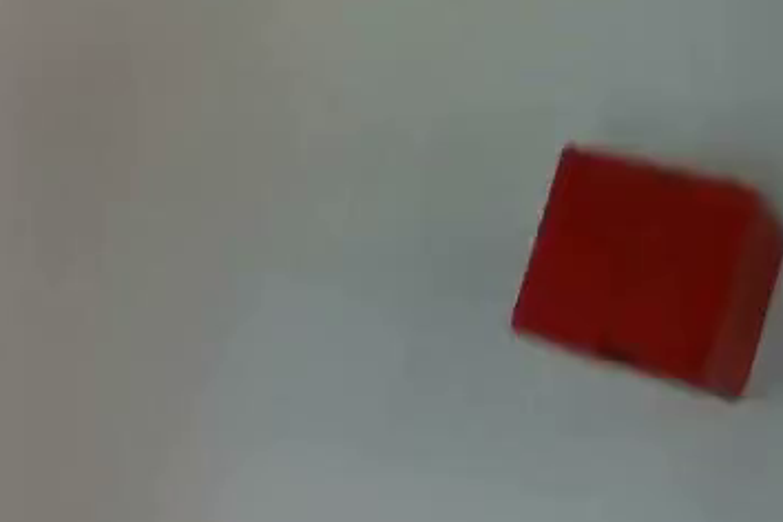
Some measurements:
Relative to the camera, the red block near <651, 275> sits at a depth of 12.6 inches.
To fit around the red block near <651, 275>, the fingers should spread 2.5 inches.
